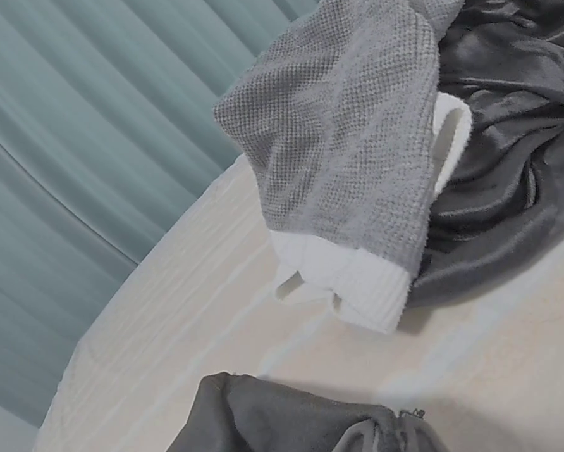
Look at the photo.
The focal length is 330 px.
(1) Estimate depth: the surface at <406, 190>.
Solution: 0.130m
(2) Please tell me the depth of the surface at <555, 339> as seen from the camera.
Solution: 0.079m
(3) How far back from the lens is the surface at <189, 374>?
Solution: 0.275m
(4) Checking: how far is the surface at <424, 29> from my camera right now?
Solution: 0.136m
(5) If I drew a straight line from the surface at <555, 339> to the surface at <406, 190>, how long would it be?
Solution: 0.083m
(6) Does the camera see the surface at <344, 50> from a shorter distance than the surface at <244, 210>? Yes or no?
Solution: Yes
